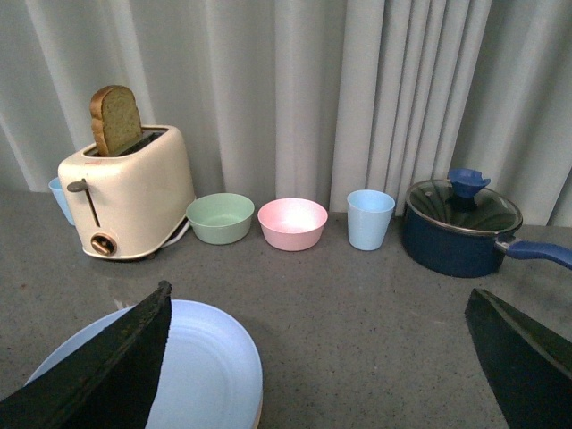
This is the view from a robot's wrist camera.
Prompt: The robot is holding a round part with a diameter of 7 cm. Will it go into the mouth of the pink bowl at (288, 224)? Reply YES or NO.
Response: YES

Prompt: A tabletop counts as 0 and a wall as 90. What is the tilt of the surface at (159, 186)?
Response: 86°

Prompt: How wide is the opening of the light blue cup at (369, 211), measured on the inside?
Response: 7 cm

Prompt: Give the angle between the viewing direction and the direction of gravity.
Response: 60°

